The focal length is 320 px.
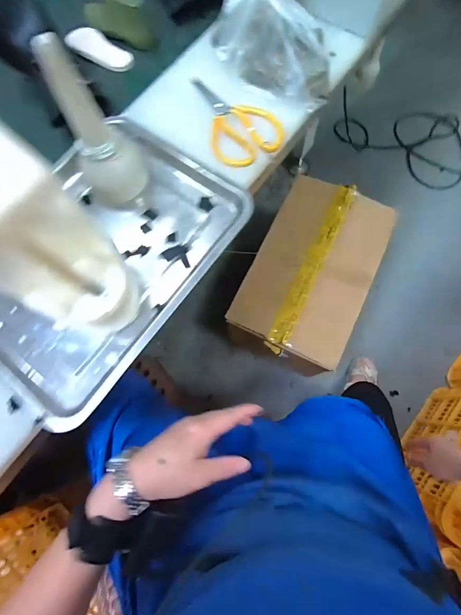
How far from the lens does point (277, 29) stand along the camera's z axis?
1.532ft

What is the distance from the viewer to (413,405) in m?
1.401

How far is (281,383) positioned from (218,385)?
9.06 inches

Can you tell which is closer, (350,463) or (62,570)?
(62,570)

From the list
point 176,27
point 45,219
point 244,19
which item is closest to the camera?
point 45,219

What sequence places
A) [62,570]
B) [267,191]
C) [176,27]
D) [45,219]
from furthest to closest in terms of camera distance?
[267,191], [176,27], [45,219], [62,570]

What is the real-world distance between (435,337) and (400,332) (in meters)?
0.137

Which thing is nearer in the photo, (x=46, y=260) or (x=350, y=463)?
(x=46, y=260)

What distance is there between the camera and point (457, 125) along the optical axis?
1381 millimetres

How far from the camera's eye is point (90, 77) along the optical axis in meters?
0.545

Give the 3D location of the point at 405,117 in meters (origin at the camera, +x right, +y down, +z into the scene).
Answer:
(0.774, -0.841, 1.424)

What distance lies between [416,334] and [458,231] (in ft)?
1.534

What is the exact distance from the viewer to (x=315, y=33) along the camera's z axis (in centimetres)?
46.6

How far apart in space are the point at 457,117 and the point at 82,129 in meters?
1.636

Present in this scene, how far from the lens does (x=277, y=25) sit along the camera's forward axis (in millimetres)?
463

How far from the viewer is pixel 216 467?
0.312 metres

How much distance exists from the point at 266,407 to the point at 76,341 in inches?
34.19

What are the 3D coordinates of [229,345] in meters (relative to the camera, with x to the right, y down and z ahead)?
(-0.003, 0.140, 1.188)

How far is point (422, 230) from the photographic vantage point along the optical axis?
1.415m

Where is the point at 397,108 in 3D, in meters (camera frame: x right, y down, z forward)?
(0.736, -0.879, 1.420)

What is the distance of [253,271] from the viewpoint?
92.6 centimetres

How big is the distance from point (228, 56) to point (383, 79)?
4.150ft

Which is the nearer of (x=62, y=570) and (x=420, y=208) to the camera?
(x=62, y=570)
